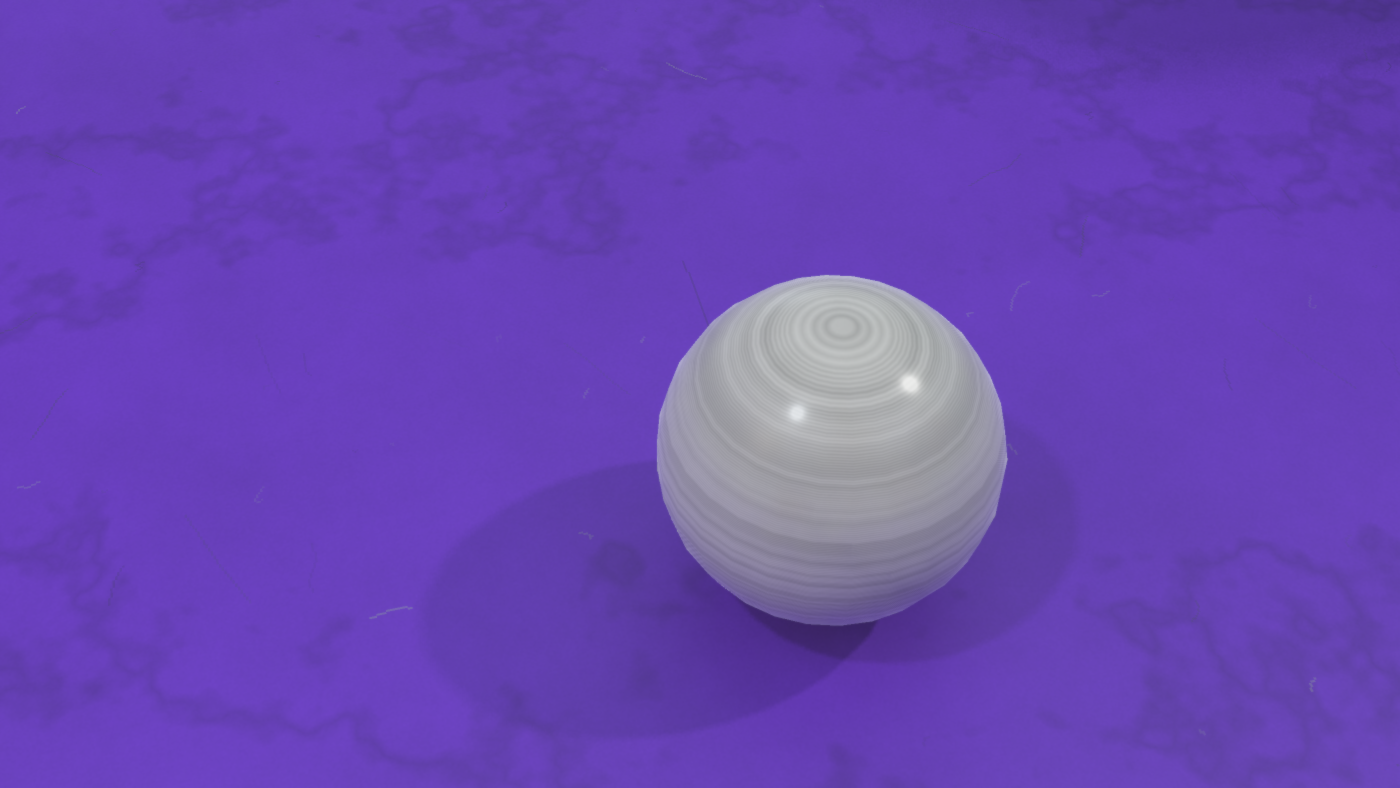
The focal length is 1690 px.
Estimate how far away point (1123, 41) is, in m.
0.473
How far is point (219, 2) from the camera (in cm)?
48.3
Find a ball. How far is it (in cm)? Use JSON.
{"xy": [831, 450], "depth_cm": 29.1}
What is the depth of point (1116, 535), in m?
0.353
